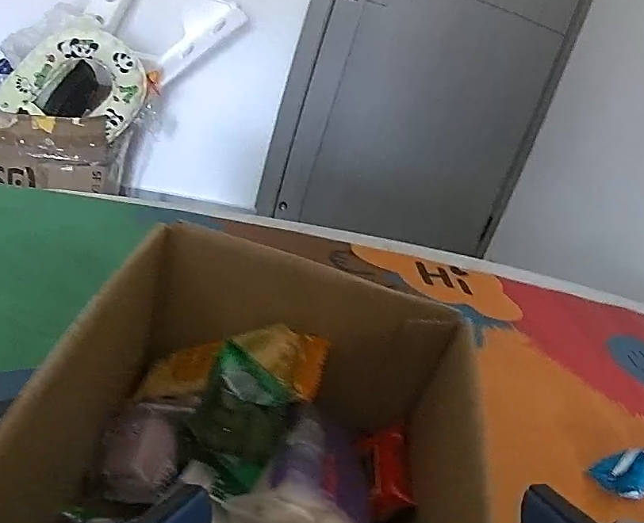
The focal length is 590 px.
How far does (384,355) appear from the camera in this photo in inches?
10.83

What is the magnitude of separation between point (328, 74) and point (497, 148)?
620mm

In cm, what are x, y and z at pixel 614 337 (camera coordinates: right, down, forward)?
(28.0, 6.6, 51.6)

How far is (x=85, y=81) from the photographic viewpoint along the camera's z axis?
1431 mm

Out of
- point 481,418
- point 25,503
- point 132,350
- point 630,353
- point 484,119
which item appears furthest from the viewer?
point 484,119

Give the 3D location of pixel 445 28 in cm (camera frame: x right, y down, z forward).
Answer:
(36.5, -73.8, 171.6)

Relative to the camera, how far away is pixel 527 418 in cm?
36.9

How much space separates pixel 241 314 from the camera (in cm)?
27.4

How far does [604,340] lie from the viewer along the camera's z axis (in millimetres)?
507

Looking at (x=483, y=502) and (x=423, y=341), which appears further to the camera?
(x=423, y=341)

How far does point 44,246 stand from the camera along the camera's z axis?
0.405 metres

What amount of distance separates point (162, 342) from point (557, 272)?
4.968 feet

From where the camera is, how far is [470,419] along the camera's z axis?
20.9cm

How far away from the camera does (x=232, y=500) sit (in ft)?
0.606

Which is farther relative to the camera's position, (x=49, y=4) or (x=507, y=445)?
(x=49, y=4)

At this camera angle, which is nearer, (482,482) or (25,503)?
(25,503)

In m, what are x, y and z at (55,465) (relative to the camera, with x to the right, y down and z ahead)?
(-0.093, 0.066, 0.180)

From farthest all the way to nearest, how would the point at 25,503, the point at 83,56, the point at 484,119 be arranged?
the point at 484,119
the point at 83,56
the point at 25,503

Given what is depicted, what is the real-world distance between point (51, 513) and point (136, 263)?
10.4 cm

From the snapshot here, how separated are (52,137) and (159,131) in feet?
1.358

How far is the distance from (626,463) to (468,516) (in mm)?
201

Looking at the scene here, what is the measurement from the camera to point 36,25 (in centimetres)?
134.8

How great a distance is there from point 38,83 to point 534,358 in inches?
55.34
